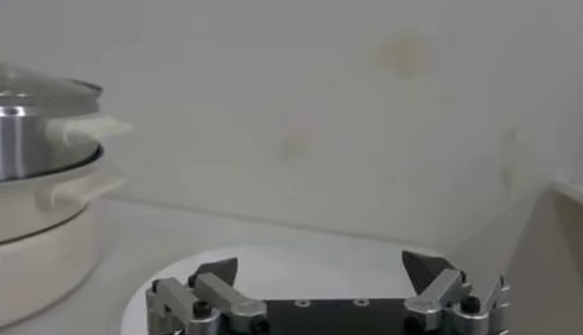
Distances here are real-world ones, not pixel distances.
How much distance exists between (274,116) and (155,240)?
27.5 cm

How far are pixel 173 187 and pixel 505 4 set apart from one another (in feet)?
2.078

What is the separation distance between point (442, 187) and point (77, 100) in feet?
1.870

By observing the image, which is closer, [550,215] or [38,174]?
[38,174]

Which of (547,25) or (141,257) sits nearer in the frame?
(141,257)

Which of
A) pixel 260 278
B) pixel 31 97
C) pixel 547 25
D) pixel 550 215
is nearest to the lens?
pixel 31 97

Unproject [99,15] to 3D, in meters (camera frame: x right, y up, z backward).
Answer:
(-0.326, 0.258, -0.696)

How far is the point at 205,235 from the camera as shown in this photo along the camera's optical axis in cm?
64.9

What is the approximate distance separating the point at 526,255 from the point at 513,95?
0.949 feet

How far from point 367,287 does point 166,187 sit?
0.402 metres

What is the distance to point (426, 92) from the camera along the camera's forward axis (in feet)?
2.189

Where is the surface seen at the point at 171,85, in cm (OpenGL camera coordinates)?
(-20.6, 13.9, -70.2)

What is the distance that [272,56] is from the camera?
2.213 feet

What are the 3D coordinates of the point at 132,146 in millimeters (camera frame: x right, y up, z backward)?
(-282, 37, -730)

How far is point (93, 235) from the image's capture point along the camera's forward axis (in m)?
0.480

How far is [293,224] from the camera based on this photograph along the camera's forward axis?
73.6 centimetres

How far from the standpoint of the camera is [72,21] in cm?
70.3

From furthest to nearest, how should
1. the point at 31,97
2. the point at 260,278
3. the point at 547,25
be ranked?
the point at 547,25
the point at 260,278
the point at 31,97

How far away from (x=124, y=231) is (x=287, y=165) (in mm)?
282

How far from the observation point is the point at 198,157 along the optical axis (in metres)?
0.724

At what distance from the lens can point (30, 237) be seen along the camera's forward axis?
380 millimetres

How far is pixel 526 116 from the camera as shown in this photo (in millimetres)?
666
